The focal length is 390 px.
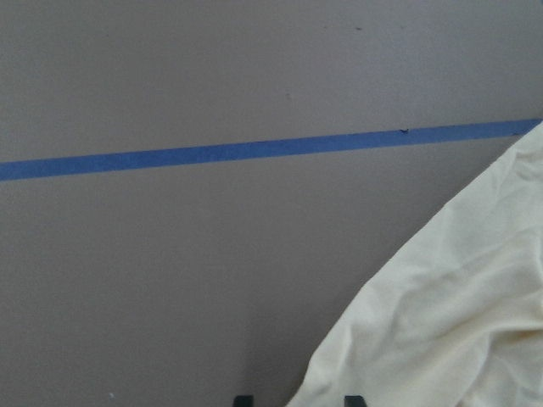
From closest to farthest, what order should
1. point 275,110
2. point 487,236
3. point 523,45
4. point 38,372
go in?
point 38,372 < point 487,236 < point 275,110 < point 523,45

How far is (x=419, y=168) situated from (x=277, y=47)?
4.30 inches

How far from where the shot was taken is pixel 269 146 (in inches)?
8.18

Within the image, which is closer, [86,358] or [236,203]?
[86,358]

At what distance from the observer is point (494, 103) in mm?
233

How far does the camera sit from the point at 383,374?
0.17 metres

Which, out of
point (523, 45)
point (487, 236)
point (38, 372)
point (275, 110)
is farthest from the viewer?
point (523, 45)

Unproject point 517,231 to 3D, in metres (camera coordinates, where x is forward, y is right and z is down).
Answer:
(0.197, 0.122, 0.013)

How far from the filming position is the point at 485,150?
0.22 m

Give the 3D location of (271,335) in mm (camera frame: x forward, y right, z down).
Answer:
(171, 0, 56)

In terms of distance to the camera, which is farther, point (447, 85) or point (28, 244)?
point (447, 85)

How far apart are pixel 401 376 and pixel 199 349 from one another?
0.281 feet

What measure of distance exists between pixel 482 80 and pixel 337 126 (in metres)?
0.10

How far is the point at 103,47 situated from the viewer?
0.733 feet

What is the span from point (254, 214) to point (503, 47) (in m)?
0.20

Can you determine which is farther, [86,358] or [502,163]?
[502,163]

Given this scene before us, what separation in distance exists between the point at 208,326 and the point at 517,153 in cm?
18.6

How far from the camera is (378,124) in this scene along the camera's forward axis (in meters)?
0.22

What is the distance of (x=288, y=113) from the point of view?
21.7 centimetres

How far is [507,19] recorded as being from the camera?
26.2 cm

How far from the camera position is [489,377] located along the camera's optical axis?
169mm

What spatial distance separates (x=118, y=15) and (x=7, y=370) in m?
0.20

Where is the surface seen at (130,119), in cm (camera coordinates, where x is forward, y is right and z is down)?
(20.7, -7.4, -4.5)
